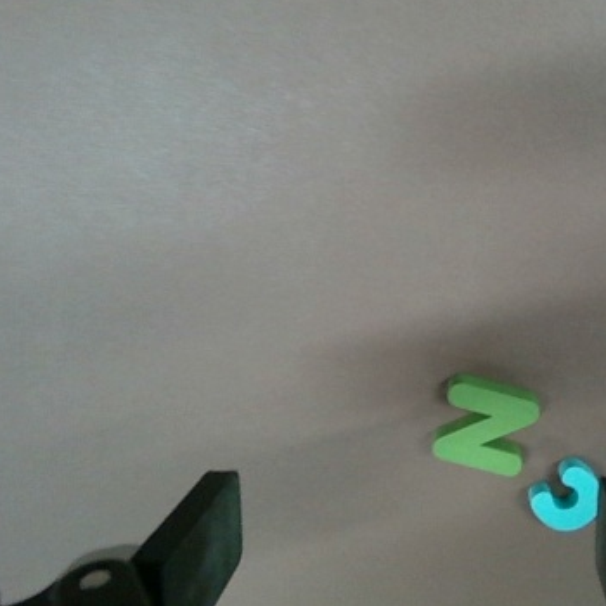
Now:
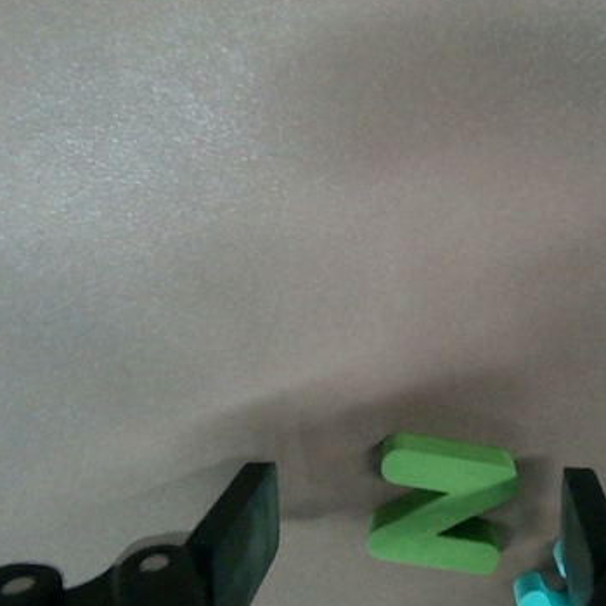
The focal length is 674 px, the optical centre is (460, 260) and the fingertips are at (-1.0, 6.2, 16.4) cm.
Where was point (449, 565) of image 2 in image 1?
[485, 467]
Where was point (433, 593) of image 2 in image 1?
[472, 487]
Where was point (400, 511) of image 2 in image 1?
[457, 426]
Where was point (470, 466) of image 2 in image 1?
[507, 399]
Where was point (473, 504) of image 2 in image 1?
[507, 425]
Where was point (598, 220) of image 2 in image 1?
out of view
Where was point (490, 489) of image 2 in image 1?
[520, 416]
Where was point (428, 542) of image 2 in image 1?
[473, 449]
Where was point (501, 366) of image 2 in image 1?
[534, 331]
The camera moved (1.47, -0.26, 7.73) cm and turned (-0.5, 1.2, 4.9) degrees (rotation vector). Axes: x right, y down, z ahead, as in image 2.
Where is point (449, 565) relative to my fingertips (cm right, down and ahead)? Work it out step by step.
In image 1: (485, 467)
Lens distortion: small
Without the rotation = (485, 467) rotated by (0.5, -1.2, -4.9) degrees = (488, 458)
Shift in y = 458 - 565 = -107 px
Pixels from centre = 458 - 260 = 198 px
Depth = (focal length · move down - pixels from centre · move ahead) / shift = (674 · (-0.26) - 198 · 7.73) / (-107) = (-175.24 - 1530.54) / (-107) = -1705.78 / (-107) = 15.9 cm
Right of the camera = (x - centre x) · depth / focal length = (449 - 460) · 15.9 / 674 = -0.3 cm
Down from the camera = (y - centre y) · depth / focal length = (565 - 260) · 15.9 / 674 = 7.2 cm
Offset = (right, down, depth) - fingertips = (-0.3, 7.2, 15.9) - (-1.0, 6.2, 16.4) = (0.7, 1.0, -0.5) cm
Would closing now pinch that exact spot? yes
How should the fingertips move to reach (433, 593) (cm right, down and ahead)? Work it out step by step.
In image 1: (472, 487)
Lens distortion: small
Without the rotation = (472, 487) rotated by (0.5, -1.2, -4.9) degrees = (477, 479)
Shift in y = 479 - 593 = -114 px
Pixels from centre = 479 - 260 = 219 px
Depth = (focal length · move down - pixels from centre · move ahead) / shift = (674 · (-0.26) - 219 · 7.73) / (-114) = (-175.24 - 1692.87) / (-114) = -1868.11 / (-114) = 16.4 cm
Right of the camera = (x - centre x) · depth / focal length = (433 - 460) · 16.4 / 674 = -0.7 cm
Down from the camera = (y - centre y) · depth / focal length = (593 - 260) · 16.4 / 674 = 8.1 cm
Offset = (right, down, depth) - fingertips = (-0.7, 8.1, 16.4) - (-1.0, 6.2, 16.4) = (0.3, 1.9, 0.0) cm
Would closing now pinch that exact spot? no
